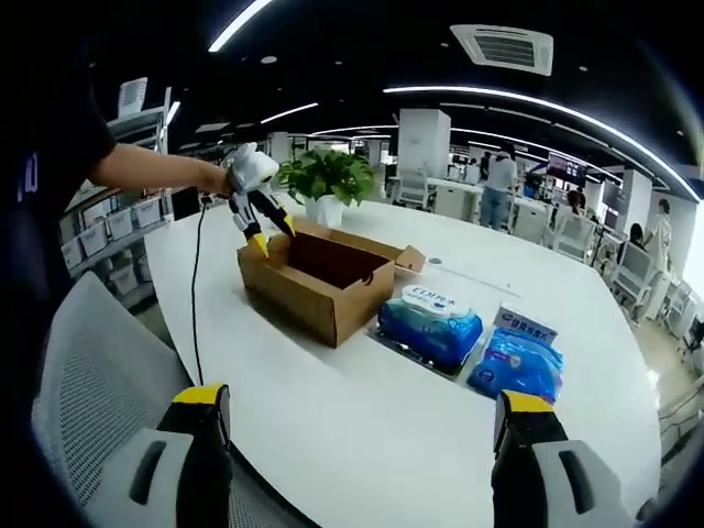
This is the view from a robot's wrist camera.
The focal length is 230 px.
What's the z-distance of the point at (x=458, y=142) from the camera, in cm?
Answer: 513.8 cm.
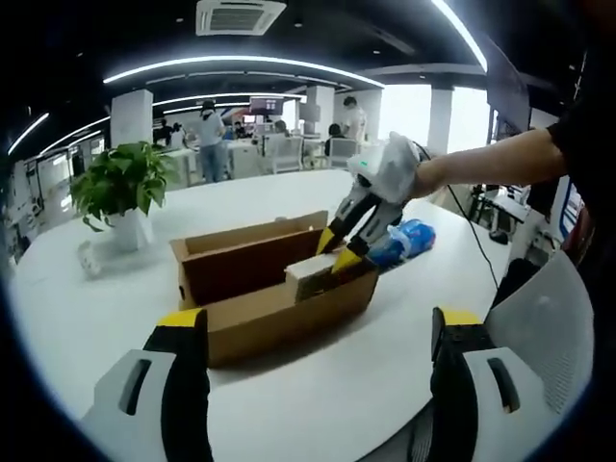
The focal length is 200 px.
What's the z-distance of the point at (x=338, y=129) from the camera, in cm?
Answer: 325.8 cm.
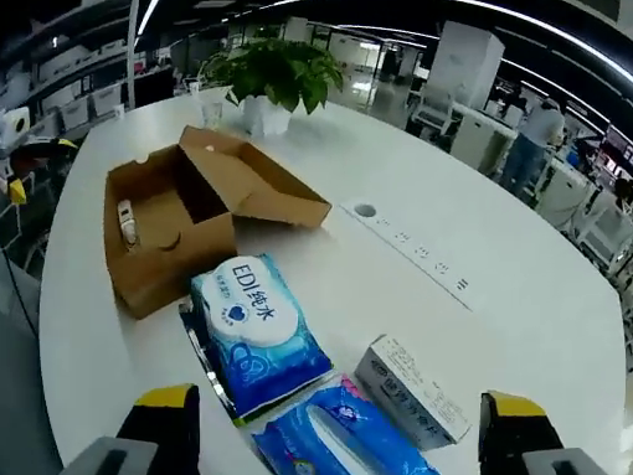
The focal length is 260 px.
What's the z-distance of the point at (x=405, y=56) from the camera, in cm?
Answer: 432.4 cm.
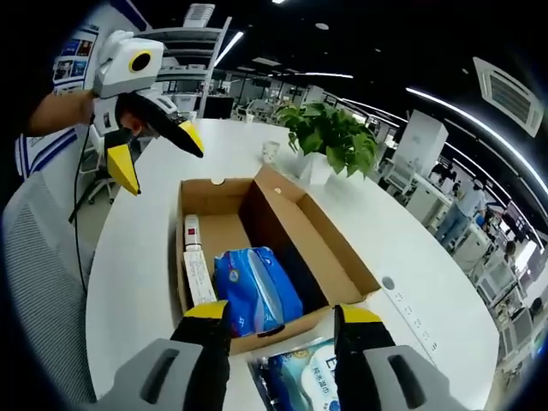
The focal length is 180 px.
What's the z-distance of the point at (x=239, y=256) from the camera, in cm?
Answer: 24.0 cm.
